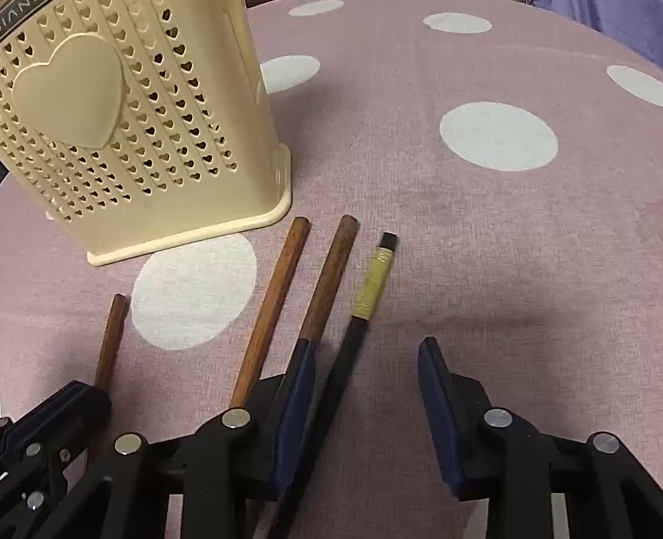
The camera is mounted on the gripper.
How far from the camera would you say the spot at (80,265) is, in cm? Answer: approx. 19.4 centimetres
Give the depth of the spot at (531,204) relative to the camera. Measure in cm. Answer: approx. 15.5 centimetres
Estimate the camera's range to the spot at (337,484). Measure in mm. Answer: approx. 109 millimetres
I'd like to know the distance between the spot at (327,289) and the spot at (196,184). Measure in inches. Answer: approx. 2.9 inches
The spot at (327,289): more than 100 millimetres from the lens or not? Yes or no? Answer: yes
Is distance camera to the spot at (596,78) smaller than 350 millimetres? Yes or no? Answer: yes
